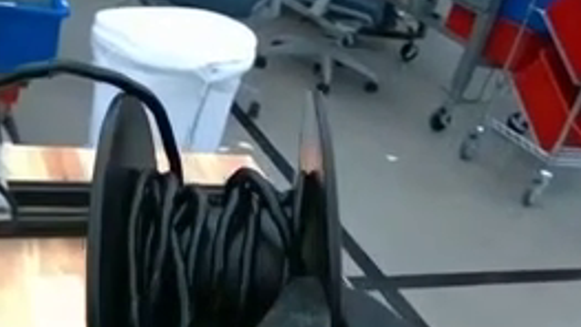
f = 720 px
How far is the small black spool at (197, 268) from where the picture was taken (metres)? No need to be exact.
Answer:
0.12m
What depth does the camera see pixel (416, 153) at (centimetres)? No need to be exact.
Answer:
321cm
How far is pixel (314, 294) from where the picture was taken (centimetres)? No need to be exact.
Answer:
10cm
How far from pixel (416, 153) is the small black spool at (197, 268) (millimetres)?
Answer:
3146mm
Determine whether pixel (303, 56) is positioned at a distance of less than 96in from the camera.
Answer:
No
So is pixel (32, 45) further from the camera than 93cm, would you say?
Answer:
Yes
